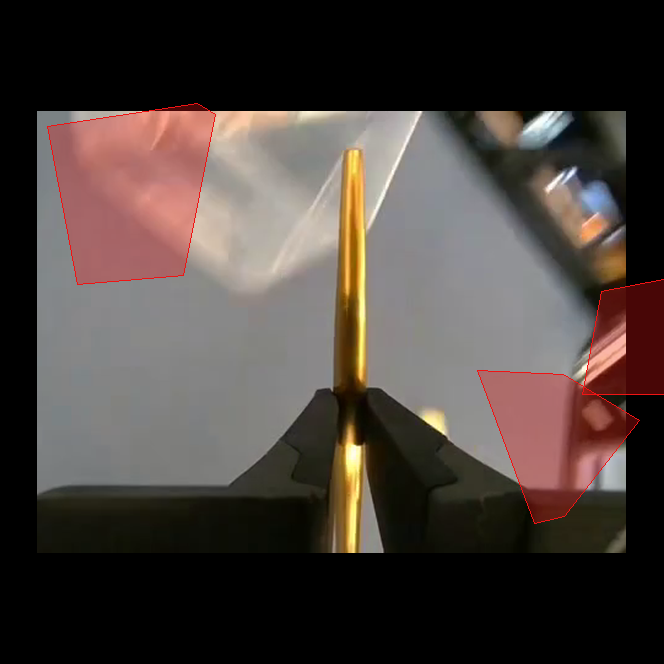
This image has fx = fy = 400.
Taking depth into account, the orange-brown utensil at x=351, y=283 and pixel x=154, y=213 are 15 centimetres apart.
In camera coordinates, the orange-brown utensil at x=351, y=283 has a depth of 10 centimetres.
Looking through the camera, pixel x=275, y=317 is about 22 centimetres away.
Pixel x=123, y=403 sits 16 centimetres from the camera.
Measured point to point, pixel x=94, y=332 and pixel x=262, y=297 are 9 centimetres apart.
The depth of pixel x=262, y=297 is 22 centimetres.
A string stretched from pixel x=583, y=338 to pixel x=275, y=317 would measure 40 centimetres.
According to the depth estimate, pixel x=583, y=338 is 46 centimetres from the camera.
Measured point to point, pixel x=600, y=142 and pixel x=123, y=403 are 80 centimetres apart.
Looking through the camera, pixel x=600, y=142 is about 67 centimetres away.
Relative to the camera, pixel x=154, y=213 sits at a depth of 20 centimetres.
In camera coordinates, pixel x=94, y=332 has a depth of 16 centimetres.
